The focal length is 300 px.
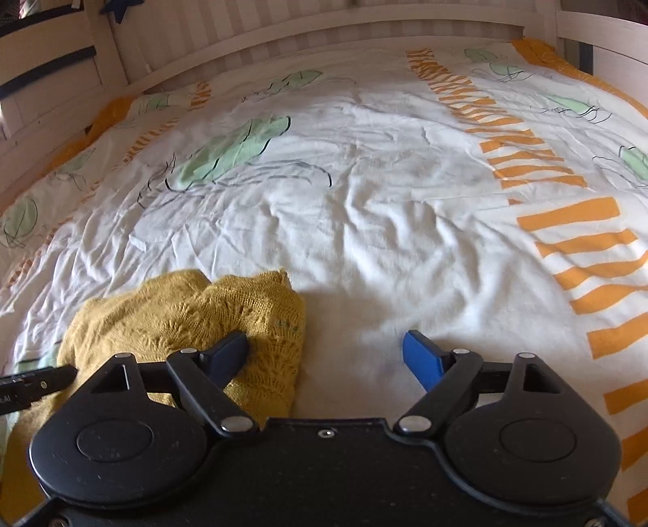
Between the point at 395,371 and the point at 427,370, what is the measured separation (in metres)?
0.038

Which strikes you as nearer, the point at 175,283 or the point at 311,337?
the point at 311,337

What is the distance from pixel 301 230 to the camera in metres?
0.245

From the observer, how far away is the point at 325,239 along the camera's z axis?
0.749ft

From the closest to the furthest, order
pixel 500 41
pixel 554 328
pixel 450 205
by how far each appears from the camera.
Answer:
pixel 554 328 → pixel 450 205 → pixel 500 41

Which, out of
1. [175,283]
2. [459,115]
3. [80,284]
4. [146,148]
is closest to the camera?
[175,283]

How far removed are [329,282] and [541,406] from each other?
15.0cm

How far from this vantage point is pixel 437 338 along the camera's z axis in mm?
145

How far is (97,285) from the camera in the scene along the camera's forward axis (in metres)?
0.267

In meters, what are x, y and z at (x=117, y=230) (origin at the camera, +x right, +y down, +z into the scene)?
(-0.301, -0.050, 0.356)

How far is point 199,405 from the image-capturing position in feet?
0.201

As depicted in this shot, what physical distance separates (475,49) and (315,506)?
3.884 ft

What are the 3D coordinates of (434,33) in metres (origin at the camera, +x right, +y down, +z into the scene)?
(0.406, -0.880, 0.849)

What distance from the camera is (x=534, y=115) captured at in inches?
13.34

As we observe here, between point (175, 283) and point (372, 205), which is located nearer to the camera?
point (175, 283)

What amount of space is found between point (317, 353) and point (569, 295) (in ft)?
0.497

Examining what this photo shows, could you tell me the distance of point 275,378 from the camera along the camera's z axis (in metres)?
0.126

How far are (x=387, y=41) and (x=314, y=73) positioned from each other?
0.338m

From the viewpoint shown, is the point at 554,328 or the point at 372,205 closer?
the point at 554,328

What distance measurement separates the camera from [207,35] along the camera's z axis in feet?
3.046

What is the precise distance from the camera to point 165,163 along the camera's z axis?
53.2cm

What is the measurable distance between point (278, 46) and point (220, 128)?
0.659m

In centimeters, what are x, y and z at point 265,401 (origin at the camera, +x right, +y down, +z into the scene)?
(-2.7, 5.7, 11.8)
